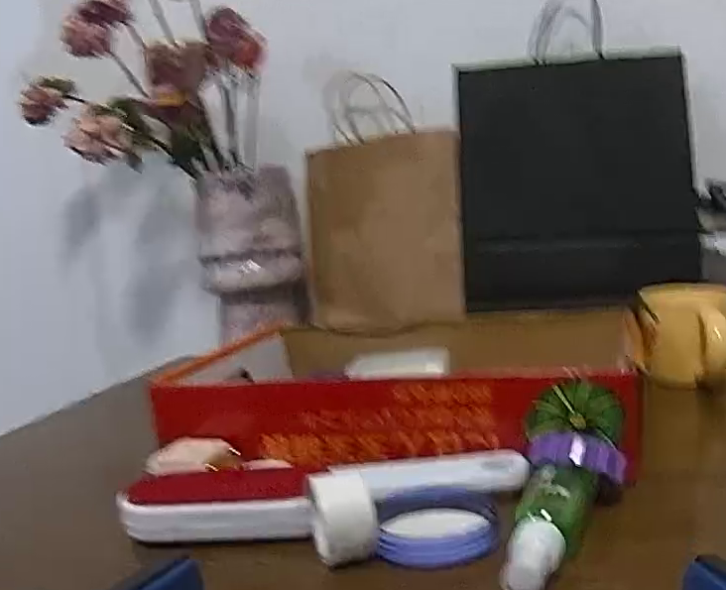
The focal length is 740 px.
<question>How far does the camera sit from the spot at <313, 118>?</question>
<answer>95.3 cm.</answer>
<question>Find the distance between the spot at <609, 414> and the camera.</question>
<answer>40.2 cm.</answer>
<question>Which of these is closer to the viewer: the spot at <14, 294> or the spot at <216, 289>?</question>
<answer>The spot at <216, 289>.</answer>
